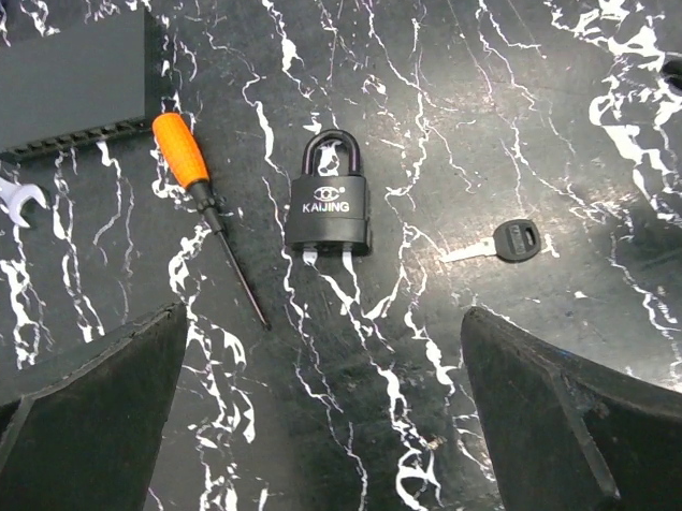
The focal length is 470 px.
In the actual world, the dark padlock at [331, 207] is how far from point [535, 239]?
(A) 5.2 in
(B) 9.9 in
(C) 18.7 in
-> A
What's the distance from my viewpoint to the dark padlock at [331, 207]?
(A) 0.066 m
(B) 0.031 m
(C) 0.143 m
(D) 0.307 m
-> D
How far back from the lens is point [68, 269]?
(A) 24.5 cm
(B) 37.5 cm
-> B
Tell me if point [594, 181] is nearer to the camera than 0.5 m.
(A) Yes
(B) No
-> A
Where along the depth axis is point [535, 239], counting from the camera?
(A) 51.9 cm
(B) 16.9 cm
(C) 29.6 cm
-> C
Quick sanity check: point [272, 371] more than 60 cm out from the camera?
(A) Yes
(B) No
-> B
